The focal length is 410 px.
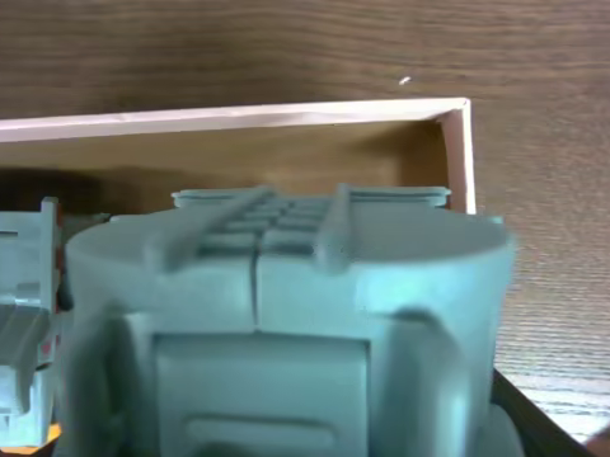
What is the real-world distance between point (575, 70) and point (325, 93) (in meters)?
0.121

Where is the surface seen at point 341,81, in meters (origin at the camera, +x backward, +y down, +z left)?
(-0.200, -0.071, -0.018)

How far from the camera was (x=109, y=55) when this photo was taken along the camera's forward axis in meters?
0.202

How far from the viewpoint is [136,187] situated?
0.192 m

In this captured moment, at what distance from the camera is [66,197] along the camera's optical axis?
0.649ft

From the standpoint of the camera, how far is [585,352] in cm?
19.9

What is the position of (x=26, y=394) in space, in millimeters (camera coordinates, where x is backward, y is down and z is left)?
(-129, 53, 89)

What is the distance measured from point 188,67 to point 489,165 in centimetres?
15.4

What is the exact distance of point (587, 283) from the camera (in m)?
0.199

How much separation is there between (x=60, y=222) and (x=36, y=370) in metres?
0.049

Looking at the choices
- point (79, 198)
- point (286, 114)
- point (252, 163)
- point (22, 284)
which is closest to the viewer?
point (286, 114)

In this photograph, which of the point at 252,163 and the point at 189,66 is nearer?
the point at 252,163

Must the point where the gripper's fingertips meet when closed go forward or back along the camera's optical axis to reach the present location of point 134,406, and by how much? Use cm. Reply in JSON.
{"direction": "back", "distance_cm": 3.6}

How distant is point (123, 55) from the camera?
0.661 feet

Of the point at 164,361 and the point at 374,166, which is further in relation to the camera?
the point at 374,166

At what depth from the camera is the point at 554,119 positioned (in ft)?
0.654

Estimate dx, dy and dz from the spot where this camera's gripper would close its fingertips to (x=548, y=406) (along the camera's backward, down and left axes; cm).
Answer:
(-10.4, 5.1, -11.9)

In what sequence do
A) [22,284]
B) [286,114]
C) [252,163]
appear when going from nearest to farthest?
1. [286,114]
2. [22,284]
3. [252,163]

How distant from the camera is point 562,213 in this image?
199mm

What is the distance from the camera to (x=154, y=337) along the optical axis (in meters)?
0.057

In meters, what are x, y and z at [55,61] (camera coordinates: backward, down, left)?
(-0.202, -0.084, 0.125)

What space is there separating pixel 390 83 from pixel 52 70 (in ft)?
0.551

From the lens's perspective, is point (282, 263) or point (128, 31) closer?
point (282, 263)

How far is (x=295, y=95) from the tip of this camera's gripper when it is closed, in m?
0.145

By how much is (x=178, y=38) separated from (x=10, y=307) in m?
0.142

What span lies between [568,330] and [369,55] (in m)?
0.164

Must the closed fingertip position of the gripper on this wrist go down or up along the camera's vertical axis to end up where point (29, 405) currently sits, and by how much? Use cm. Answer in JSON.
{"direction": "down", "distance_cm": 2.3}
